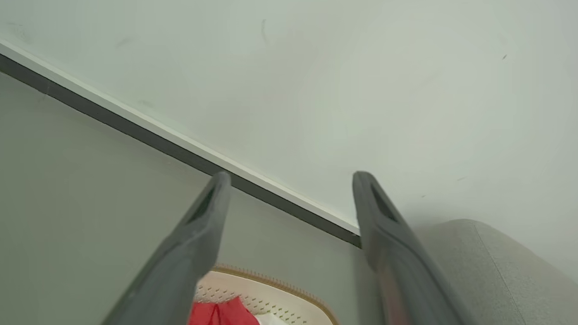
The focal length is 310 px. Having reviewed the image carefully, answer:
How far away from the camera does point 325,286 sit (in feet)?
2.40

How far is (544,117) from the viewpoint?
64.2cm

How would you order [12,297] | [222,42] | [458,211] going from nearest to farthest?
[12,297]
[222,42]
[458,211]

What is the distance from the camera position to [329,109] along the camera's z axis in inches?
24.94

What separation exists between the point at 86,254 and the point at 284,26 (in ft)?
1.63

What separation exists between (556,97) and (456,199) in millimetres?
308

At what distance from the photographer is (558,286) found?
59.2 cm

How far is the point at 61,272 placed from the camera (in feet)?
1.44

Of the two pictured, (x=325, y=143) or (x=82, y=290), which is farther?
(x=325, y=143)

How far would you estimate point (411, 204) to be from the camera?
2.622ft

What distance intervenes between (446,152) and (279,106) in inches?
15.44

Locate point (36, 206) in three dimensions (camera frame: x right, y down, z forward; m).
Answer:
(-0.399, 0.070, 0.473)

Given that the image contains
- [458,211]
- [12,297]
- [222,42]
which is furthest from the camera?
[458,211]

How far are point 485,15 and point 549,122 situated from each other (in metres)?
0.30

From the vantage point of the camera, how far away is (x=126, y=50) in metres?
0.56

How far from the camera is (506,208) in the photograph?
0.81 metres

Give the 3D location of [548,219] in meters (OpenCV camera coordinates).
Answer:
(0.719, 0.156, 0.827)

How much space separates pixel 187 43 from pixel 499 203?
2.733 ft

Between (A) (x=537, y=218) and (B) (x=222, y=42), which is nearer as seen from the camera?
(B) (x=222, y=42)

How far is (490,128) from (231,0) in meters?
0.58

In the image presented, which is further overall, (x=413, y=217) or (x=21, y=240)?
(x=413, y=217)

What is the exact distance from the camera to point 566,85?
597 mm

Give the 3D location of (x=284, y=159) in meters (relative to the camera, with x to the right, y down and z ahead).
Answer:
(-0.010, -0.007, 0.714)
